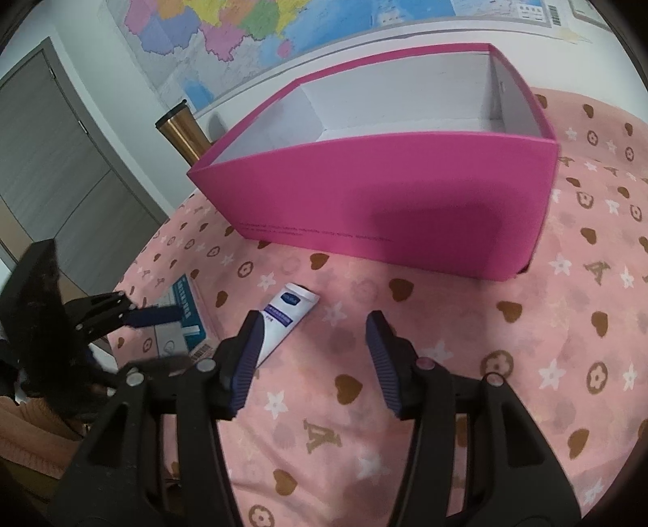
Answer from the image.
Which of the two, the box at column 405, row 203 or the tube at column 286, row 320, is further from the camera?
the tube
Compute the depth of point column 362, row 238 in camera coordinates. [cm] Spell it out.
seventeen centimetres
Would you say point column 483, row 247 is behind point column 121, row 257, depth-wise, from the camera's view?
no
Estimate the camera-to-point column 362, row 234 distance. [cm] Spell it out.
seventeen centimetres
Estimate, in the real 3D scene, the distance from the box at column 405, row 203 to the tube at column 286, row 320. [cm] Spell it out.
eleven centimetres
